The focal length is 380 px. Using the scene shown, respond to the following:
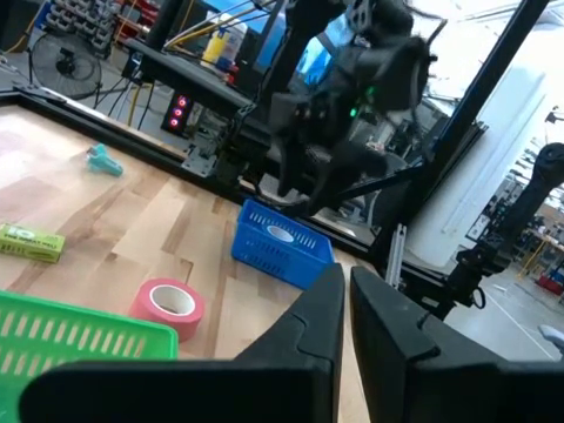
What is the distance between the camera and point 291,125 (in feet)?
1.591

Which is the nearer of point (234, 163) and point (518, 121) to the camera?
point (234, 163)

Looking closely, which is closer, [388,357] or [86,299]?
[388,357]

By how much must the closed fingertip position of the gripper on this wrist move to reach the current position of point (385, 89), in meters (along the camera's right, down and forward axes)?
(0.090, -0.148, 0.284)

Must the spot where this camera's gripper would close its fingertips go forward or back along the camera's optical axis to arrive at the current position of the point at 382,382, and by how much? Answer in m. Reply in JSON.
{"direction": "back", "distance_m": 0.035}

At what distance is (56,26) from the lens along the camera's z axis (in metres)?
3.262

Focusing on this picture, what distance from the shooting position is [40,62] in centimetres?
318.1

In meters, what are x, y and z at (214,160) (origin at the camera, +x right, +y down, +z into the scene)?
(-0.145, -0.111, 0.841)

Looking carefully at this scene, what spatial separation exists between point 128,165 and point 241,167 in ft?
0.695

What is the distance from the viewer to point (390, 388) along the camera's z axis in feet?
0.223

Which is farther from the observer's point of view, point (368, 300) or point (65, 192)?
point (65, 192)

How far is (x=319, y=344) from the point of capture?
0.205ft

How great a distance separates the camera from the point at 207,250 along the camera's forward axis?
0.580 m

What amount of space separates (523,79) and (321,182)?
3616 mm

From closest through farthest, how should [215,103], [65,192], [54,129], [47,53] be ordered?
1. [65,192]
2. [54,129]
3. [215,103]
4. [47,53]

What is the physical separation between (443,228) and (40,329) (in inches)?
150.84

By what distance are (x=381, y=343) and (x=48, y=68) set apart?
3.850m

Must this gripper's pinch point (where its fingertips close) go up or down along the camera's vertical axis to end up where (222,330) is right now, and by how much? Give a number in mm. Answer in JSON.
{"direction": "down", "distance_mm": 113}

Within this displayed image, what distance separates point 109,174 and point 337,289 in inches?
25.69

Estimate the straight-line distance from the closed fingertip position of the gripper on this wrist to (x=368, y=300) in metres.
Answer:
0.026

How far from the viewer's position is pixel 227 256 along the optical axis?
1.936 feet

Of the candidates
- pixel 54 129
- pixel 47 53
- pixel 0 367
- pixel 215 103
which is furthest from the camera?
pixel 47 53

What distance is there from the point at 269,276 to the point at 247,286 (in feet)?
0.187

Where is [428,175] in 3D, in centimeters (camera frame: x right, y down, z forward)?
(31.6, -7.7, 79.8)

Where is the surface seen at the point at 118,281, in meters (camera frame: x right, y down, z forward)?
(-0.177, 0.076, 0.427)

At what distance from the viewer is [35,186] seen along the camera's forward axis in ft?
1.726

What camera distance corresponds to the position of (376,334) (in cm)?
7.5
